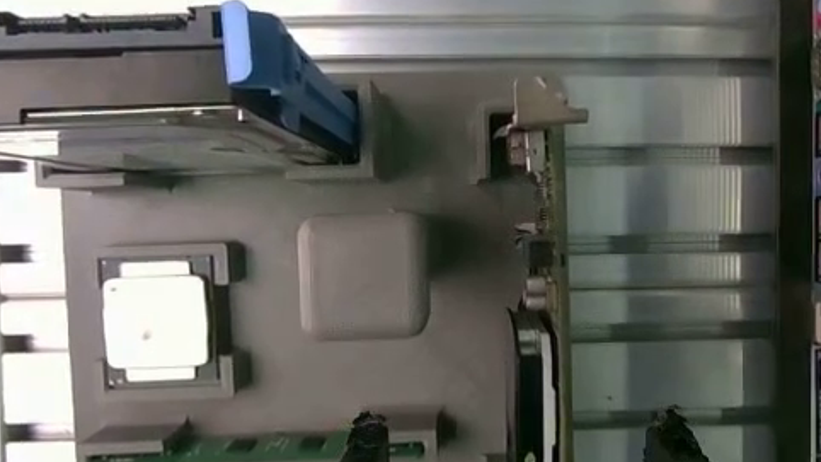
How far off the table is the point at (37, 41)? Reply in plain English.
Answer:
Its height is 6.2 inches.
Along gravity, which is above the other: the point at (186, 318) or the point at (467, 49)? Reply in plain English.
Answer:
It's the point at (186, 318).
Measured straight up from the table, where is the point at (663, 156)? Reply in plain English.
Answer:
It's 0.0 inches up.
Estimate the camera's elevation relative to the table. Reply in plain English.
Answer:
The camera is at 11.8 inches.
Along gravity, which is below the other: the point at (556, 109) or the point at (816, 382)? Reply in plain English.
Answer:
It's the point at (816, 382).
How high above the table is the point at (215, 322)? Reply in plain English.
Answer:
Its height is 0.7 inches.
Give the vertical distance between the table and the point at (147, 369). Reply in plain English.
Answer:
It's 0.9 inches up.
